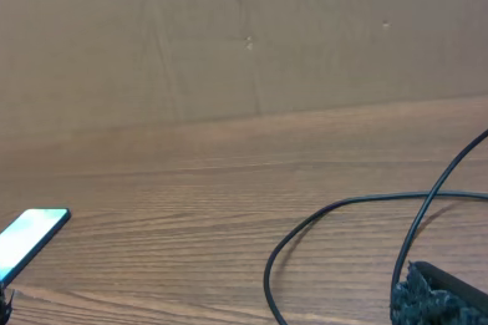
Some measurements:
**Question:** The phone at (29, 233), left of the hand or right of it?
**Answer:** left

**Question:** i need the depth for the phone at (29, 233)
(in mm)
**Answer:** 480

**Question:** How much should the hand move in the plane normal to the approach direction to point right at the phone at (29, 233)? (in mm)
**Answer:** left 217; down 237

